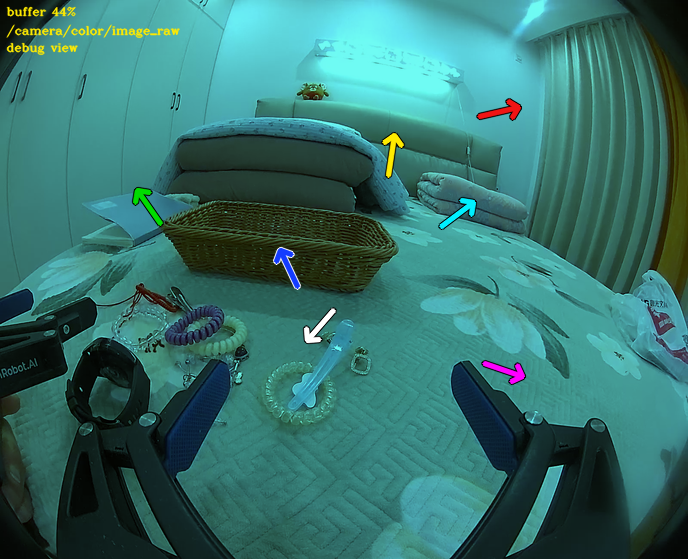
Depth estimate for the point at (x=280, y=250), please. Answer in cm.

26.7

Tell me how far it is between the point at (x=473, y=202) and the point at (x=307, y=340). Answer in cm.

133.4

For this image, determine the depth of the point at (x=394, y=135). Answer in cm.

159.6

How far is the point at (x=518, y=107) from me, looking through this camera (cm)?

152.4

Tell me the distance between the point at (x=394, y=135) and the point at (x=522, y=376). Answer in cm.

180.7

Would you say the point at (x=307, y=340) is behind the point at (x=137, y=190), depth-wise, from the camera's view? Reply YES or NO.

NO

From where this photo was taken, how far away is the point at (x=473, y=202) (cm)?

122.8

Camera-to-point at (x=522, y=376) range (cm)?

20.3

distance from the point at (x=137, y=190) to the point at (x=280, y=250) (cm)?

151.5

